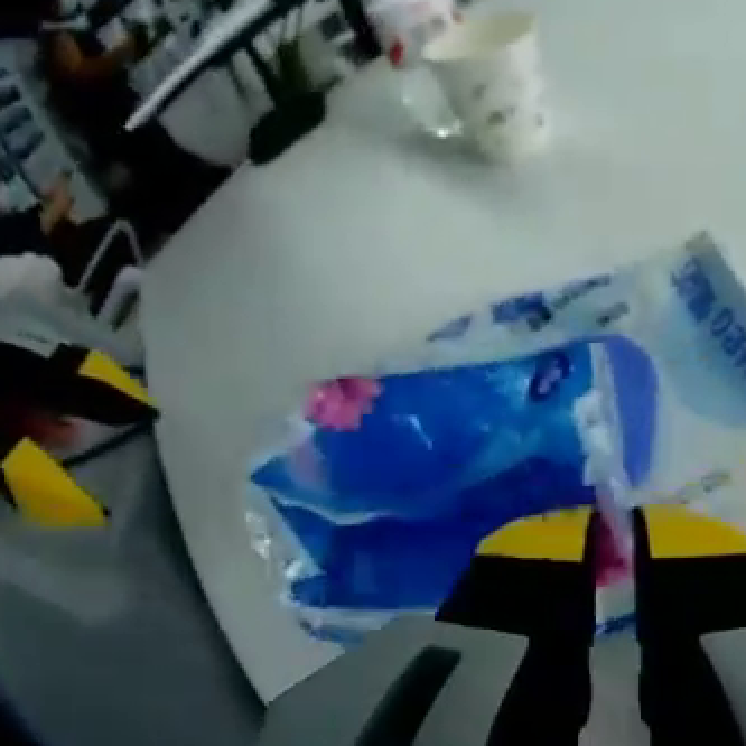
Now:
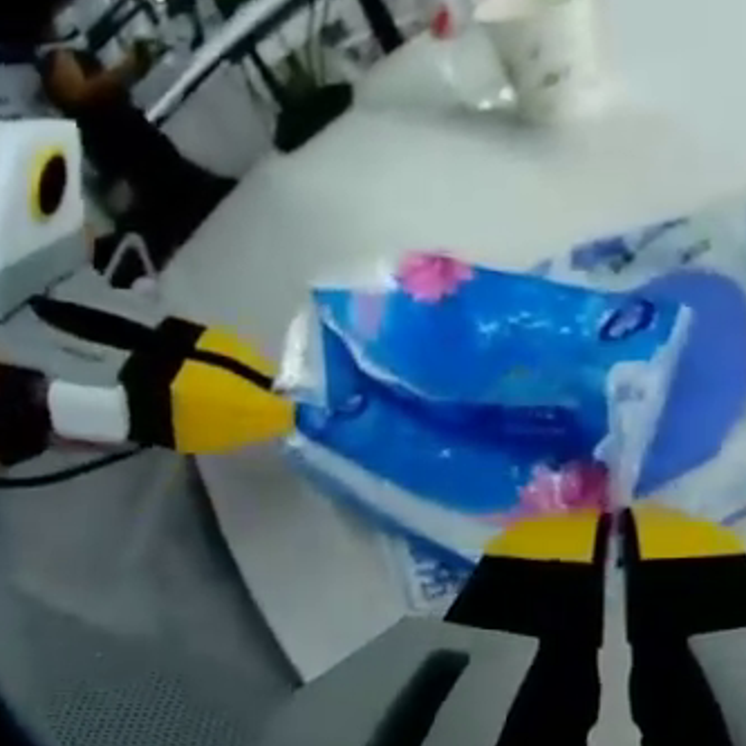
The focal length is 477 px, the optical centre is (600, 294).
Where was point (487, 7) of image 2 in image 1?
[436, 44]
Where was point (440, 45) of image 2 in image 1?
[396, 74]
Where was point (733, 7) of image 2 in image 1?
[704, 35]
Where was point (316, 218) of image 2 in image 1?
[277, 241]
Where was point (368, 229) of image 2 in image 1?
[320, 259]
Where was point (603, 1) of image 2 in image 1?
[576, 22]
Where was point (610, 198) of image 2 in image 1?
[542, 248]
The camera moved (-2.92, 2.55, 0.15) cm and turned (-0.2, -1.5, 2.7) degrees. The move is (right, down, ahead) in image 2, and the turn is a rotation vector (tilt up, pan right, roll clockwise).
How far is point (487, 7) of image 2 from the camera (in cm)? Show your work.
Match in image 1: (436, 44)
Lens distortion: too large to triangulate
Depth by eye ~ 25.3 cm
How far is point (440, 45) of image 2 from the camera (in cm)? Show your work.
Match in image 1: (396, 74)
Lens distortion: too large to triangulate
Depth by eye ~ 28.1 cm
